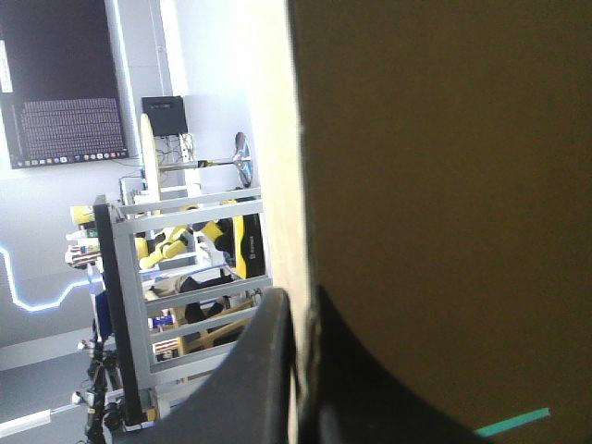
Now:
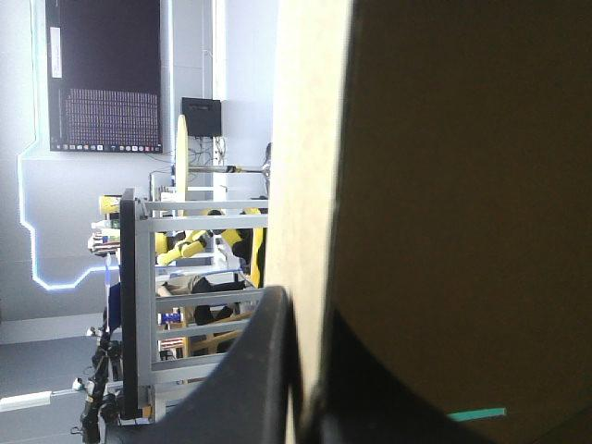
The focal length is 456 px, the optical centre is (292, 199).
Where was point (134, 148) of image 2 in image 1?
[99, 156]
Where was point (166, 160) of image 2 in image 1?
[134, 164]
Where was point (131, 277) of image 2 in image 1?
[116, 284]
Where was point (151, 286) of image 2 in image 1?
[138, 290]
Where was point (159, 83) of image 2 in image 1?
[116, 86]
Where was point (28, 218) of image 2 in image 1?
[0, 241]
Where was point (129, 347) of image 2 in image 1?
[124, 354]
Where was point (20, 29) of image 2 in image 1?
out of view
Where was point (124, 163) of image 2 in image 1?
[91, 172]
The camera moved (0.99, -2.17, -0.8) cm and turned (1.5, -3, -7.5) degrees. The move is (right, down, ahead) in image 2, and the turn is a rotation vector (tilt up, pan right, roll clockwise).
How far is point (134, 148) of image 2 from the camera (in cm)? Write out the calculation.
Same point in image 1: (99, 156)
Lens distortion: small
Without the rotation = (99, 156) rotated by (-1.5, 3, 7.5) degrees = (133, 146)
Shift in y = 146 - 148 = -2 px, too small to triangulate
Depth by eye ≈ 578.1 cm
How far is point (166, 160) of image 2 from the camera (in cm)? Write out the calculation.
Same point in image 1: (134, 164)
Lens distortion: small
Without the rotation = (134, 164) rotated by (-1.5, 3, 7.5) degrees = (166, 158)
Shift in y = 158 - 160 = -2 px, too small to triangulate
Depth by eye ≈ 590.4 cm
